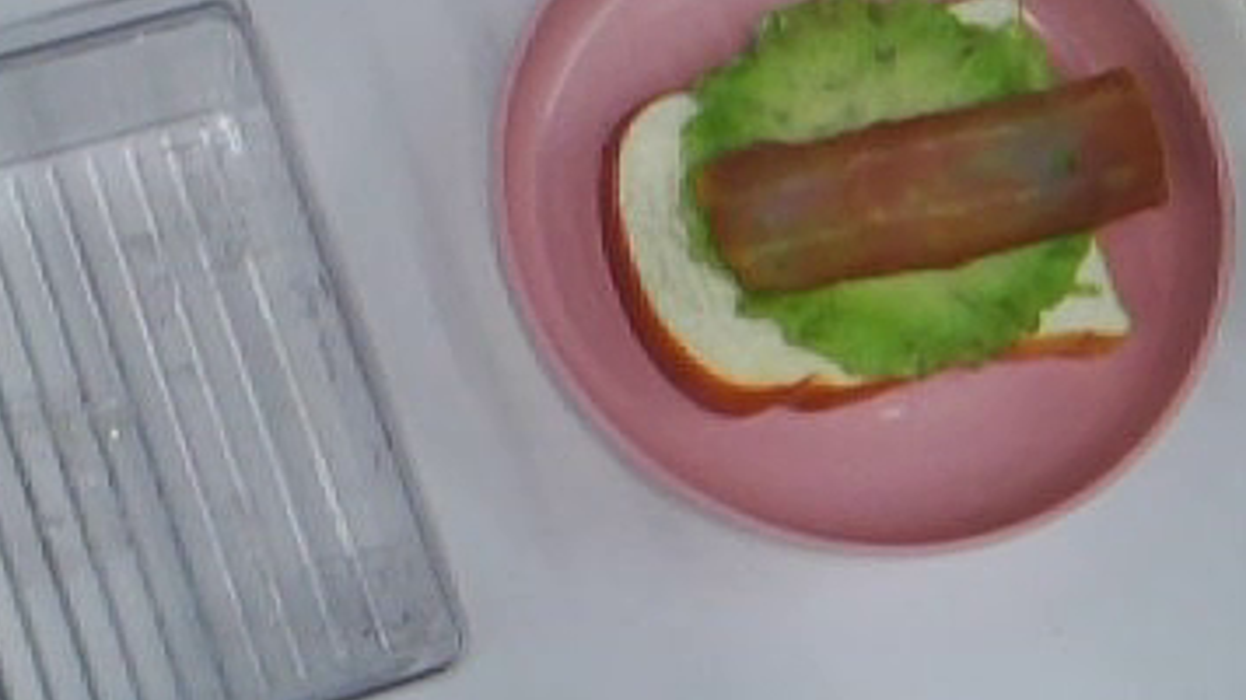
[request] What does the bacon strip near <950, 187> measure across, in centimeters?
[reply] The breadth of the bacon strip near <950, 187> is about 4.1 centimeters.
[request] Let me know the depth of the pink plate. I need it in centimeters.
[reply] Measured from the camera, the pink plate is 48.9 centimeters away.
